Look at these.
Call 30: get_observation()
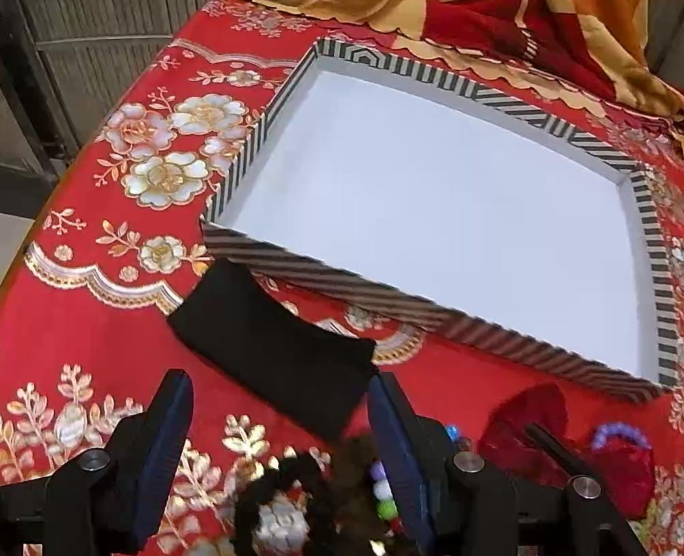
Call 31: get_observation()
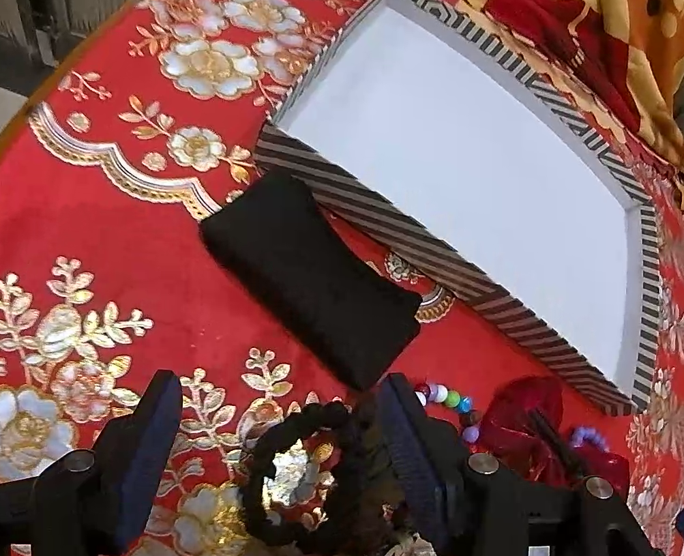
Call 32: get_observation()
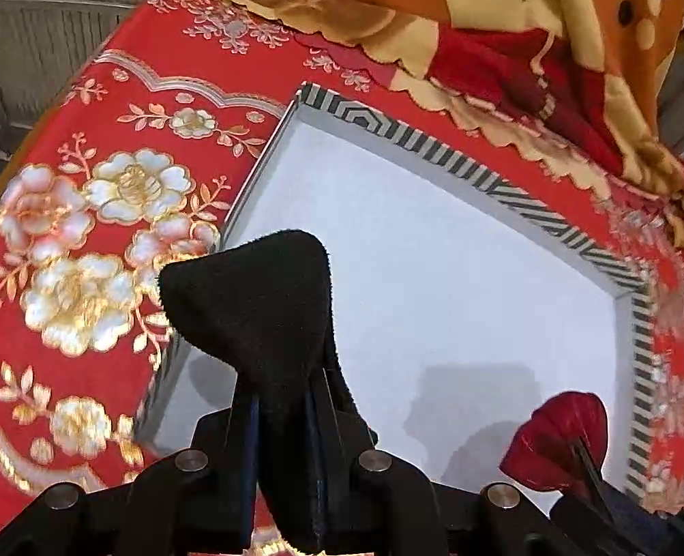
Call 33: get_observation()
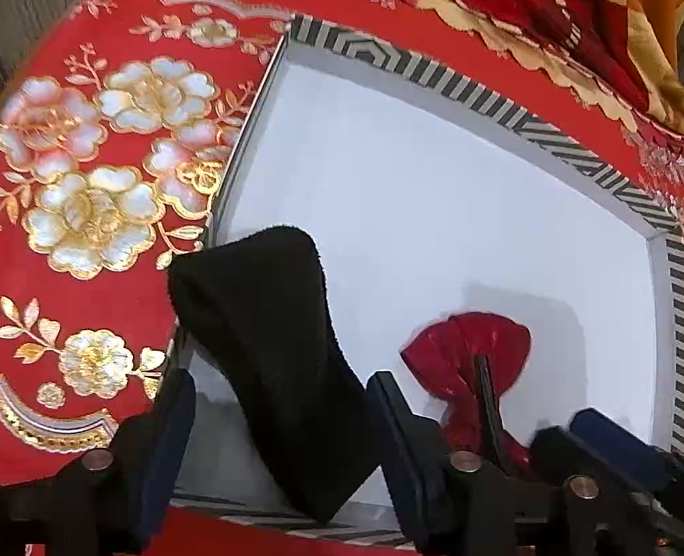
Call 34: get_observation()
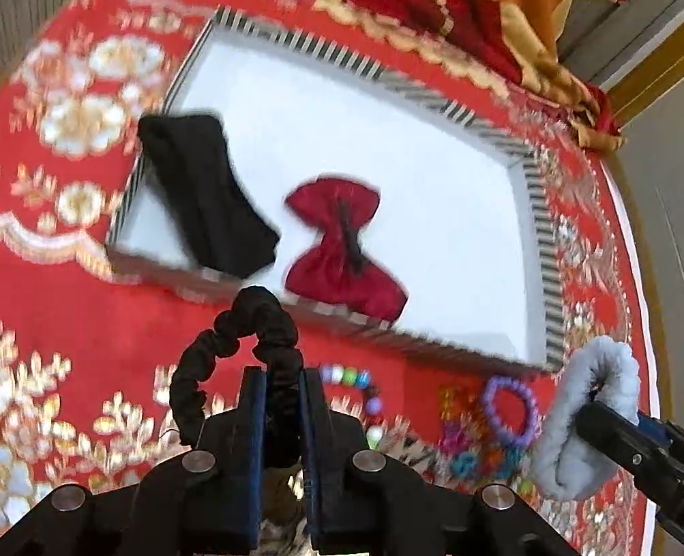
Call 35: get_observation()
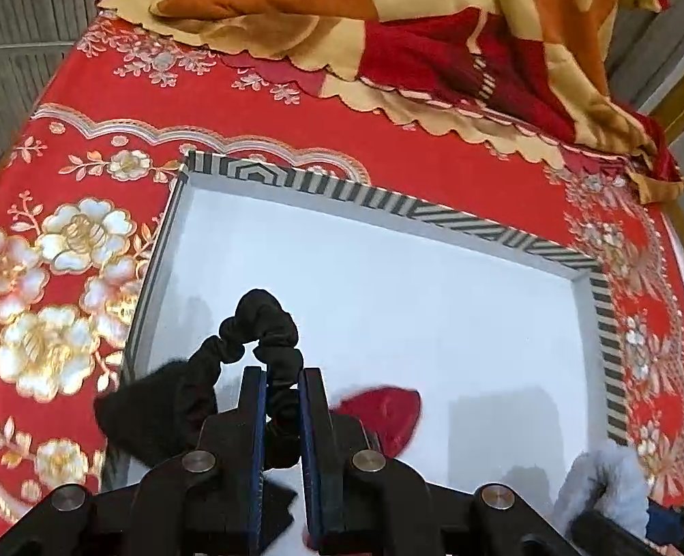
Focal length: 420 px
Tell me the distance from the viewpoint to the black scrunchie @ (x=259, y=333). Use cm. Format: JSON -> {"estimate_cm": 13.6}
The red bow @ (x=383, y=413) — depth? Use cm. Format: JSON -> {"estimate_cm": 22.1}
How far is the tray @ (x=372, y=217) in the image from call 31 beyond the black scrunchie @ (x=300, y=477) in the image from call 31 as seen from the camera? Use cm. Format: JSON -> {"estimate_cm": 3.1}
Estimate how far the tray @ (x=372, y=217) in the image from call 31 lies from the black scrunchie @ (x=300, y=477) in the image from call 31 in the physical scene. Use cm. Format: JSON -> {"estimate_cm": 13.3}
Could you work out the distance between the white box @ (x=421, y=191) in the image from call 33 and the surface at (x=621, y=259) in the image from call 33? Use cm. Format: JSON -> {"estimate_cm": 18.2}
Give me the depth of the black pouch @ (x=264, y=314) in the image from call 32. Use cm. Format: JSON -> {"estimate_cm": 10.8}
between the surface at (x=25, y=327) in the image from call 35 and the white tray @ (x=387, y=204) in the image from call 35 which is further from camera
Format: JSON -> {"estimate": "white tray @ (x=387, y=204) in the image from call 35"}
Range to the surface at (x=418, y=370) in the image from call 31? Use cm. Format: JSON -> {"estimate_cm": 22.2}
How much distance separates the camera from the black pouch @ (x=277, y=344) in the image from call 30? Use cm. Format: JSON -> {"estimate_cm": 20.6}
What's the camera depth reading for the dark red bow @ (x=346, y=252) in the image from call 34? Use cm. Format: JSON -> {"estimate_cm": 26.2}
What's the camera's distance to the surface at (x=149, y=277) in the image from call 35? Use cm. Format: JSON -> {"estimate_cm": 19.4}
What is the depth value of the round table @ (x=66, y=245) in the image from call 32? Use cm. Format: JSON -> {"estimate_cm": 19.2}
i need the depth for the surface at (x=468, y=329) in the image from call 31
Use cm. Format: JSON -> {"estimate_cm": 24.3}
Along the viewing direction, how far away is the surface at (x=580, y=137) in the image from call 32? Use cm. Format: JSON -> {"estimate_cm": 40.1}
